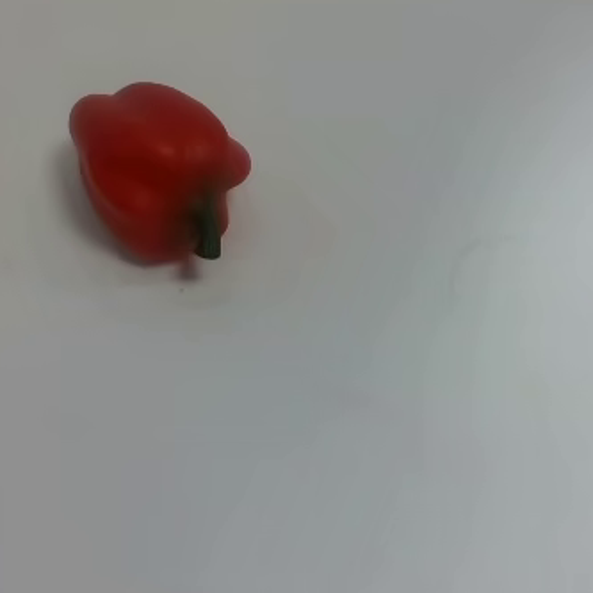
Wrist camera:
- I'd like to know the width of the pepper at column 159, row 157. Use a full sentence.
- The pepper at column 159, row 157 is roughly 6.2 centimetres across.
